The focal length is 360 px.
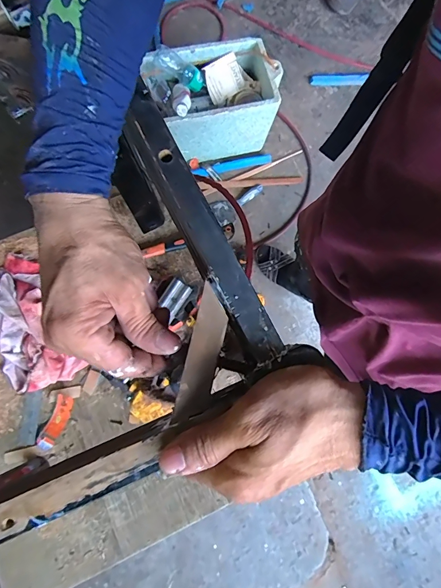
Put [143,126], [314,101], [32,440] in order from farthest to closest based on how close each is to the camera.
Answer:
[314,101] > [32,440] > [143,126]

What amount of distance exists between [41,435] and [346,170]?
0.639 metres

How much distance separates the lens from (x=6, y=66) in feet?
0.953

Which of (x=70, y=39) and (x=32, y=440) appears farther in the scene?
(x=32, y=440)

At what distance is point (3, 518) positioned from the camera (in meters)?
0.233

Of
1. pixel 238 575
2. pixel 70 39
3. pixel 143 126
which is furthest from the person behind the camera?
pixel 238 575

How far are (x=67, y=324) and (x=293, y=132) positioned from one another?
130.5 cm

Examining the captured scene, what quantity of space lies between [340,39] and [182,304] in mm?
1390

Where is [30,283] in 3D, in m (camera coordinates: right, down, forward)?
(-0.352, -0.020, 0.665)

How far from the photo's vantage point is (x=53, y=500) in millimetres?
234

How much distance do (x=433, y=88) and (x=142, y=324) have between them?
0.239 m

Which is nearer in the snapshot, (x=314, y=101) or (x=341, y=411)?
(x=341, y=411)

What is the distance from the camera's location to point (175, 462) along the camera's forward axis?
226mm

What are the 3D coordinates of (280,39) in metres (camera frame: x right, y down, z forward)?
(0.238, -1.003, 1.351)

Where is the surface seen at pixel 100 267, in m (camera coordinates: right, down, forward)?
(-0.076, -0.017, 0.225)

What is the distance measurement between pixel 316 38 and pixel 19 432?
1.614 metres

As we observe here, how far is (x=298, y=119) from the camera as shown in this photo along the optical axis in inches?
51.18

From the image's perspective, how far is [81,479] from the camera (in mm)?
236

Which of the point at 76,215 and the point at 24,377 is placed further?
the point at 24,377

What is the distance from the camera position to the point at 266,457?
0.665 feet

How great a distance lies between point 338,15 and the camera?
1374 millimetres

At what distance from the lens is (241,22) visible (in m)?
1.362

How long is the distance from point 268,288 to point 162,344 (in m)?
1.003
